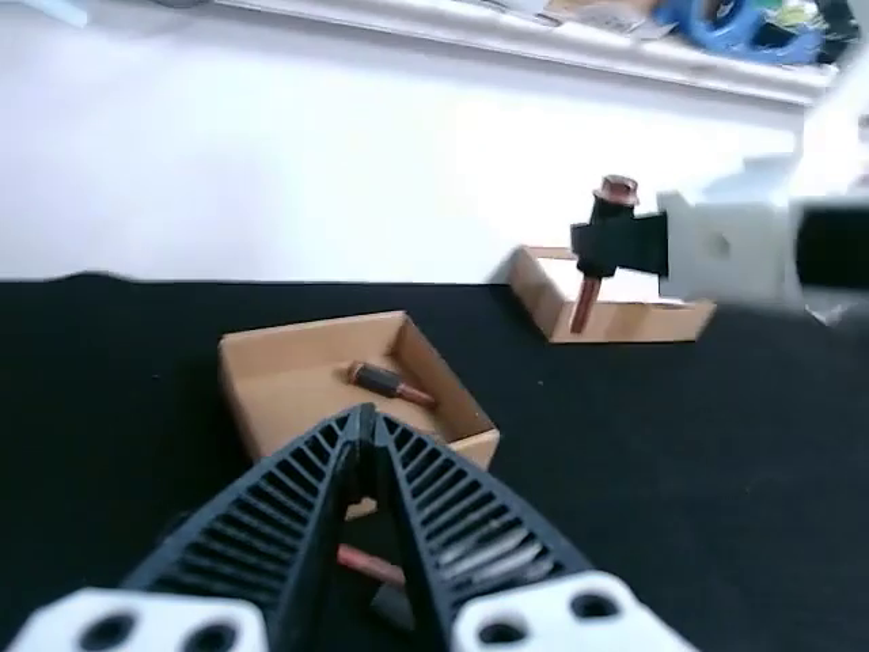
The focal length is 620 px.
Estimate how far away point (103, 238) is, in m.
0.533
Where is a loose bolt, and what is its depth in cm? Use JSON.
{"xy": [368, 564], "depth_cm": 37.2}
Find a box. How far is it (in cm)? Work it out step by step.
Pixel: (270, 389)
Edge pixels: (223, 382), (466, 389)
Size in pixels = √((466 − 223)² + (389 − 382)²) = 243 px
Physical size ≈ 18.0 cm
Distance from the camera = focal length × physical size ÷ size in pixels = 620 × 18.0 ÷ 243 = 45.9 cm
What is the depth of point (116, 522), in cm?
36.3
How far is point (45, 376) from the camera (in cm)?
44.4
